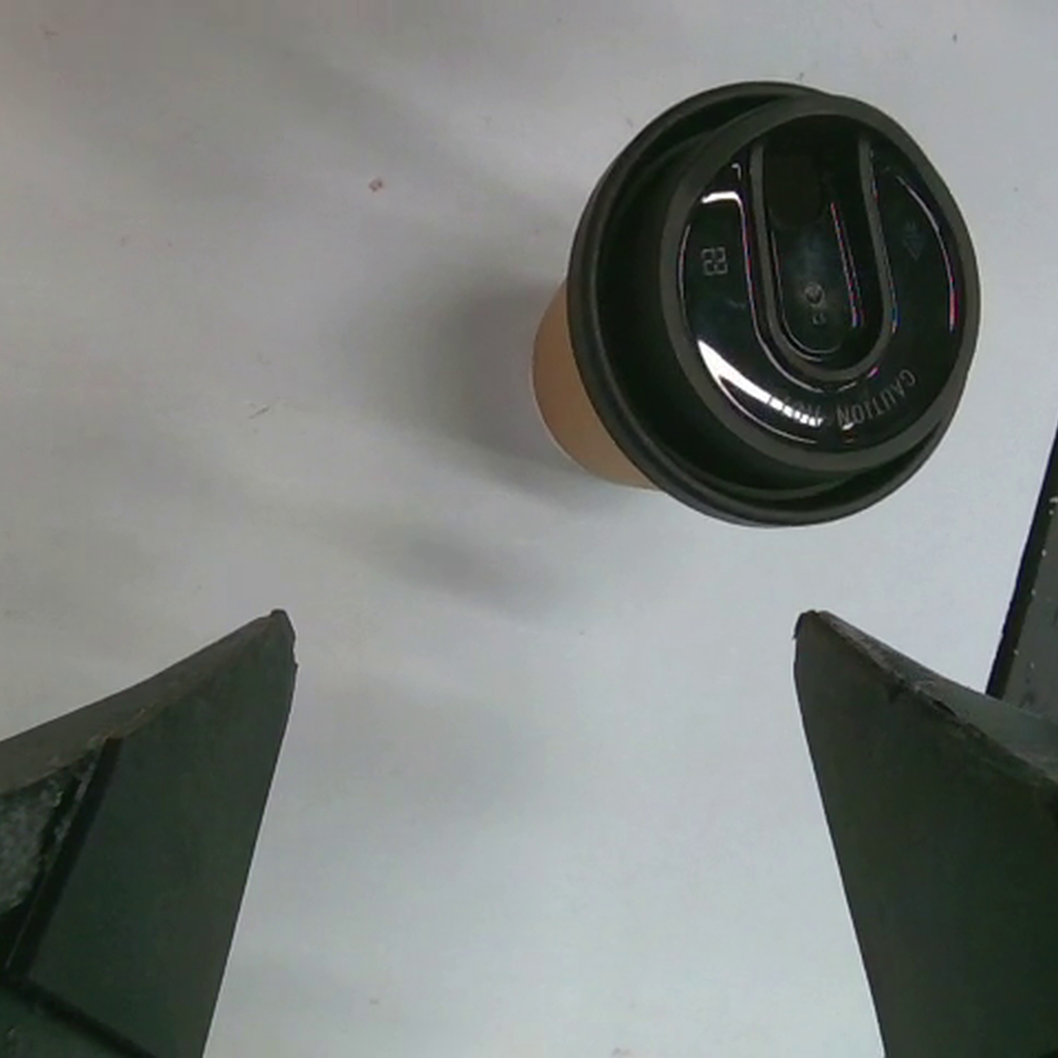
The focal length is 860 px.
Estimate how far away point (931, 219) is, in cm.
17.0
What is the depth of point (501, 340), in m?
0.25
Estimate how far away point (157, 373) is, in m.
0.22
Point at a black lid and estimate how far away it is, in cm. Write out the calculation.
Position in the image: (776, 296)
Edges: (773, 84), (773, 523)
Apparent span = 523 - 84 = 439 px
Actual span ≈ 8.8 cm
Depth = focal length · actual span / apparent span = 860 · 8.8 / 439 = 17.2 cm
